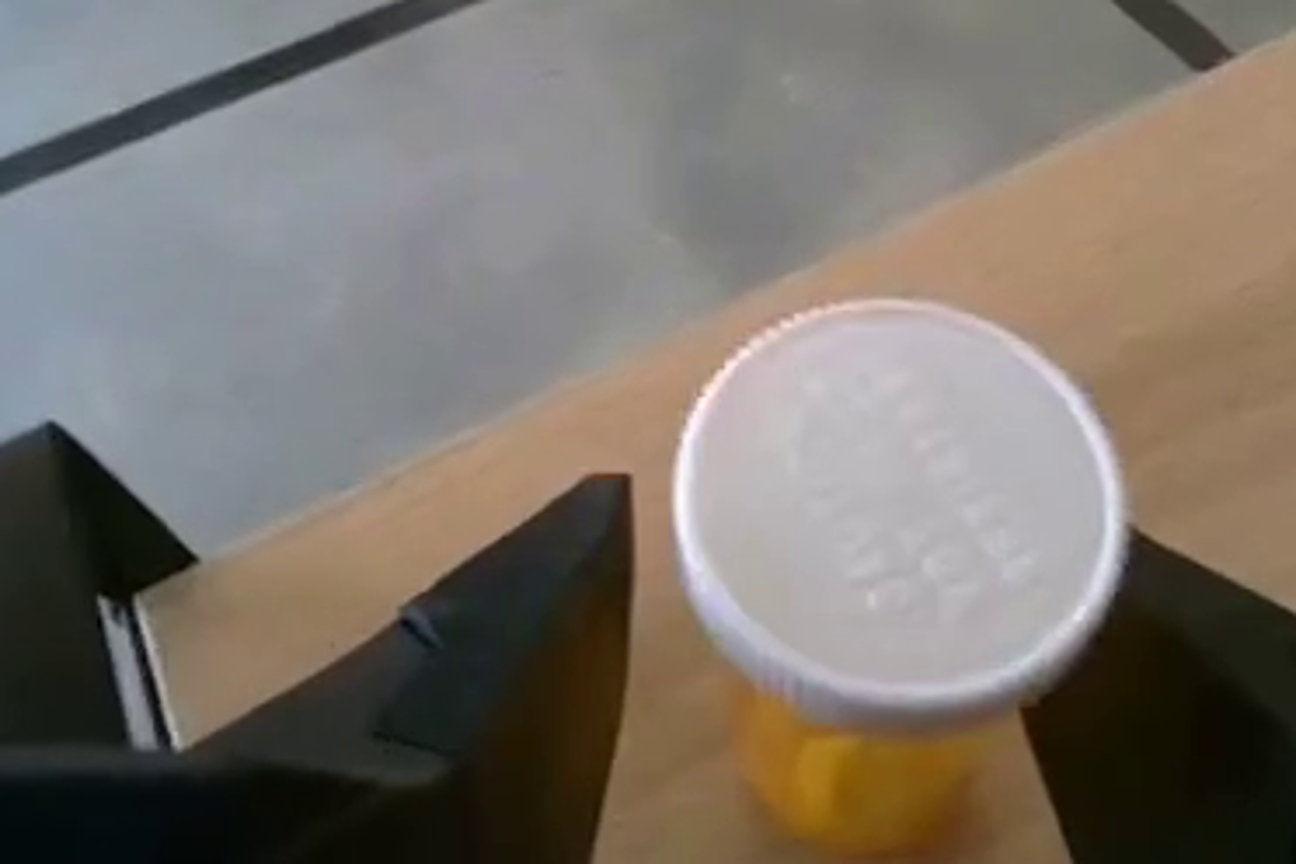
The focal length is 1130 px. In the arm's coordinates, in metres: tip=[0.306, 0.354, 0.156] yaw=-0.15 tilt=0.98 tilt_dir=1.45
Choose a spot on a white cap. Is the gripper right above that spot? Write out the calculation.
White cap: pixel (900, 499)
Spot straight below the gripper: (836, 533)
Gap right in the picture ≈ 0.002 m
Gap up in the picture ≈ -0.016 m, ignoring height (the point only appears above the landing spot because of the viewpoint)
Picture right, in the arm's axes = (cos(yaw), sin(yaw)) = (cos(-0.15), sin(-0.15)) = (0.989, -0.149)
Picture up, in the arm's axes = (-sin(yaw), cos(yaw)) = (0.149, 0.989)
Move = gap right · picture right + gap up · picture up = 0.002 · (0.989, -0.149) + (-0.016) · (0.149, 0.989) = (0.000, -0.016) m
Goal = tip + move = (0.306, 0.354) + (0.000, -0.016) = (0.306, 0.338) m
Length of the move = √(0.000² + (-0.016)²) = 0.016 m
Lined up (within 0.02 m)? 0.016 < 0.02, so yes
